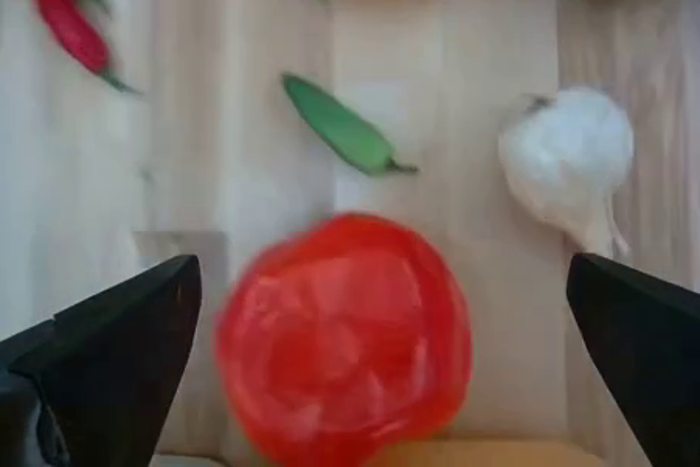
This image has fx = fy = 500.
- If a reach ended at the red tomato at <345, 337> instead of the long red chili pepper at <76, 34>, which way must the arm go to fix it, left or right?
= left
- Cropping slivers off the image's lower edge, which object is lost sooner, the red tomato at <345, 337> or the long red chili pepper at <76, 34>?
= the red tomato
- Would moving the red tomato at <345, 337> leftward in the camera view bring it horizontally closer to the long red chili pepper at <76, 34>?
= yes
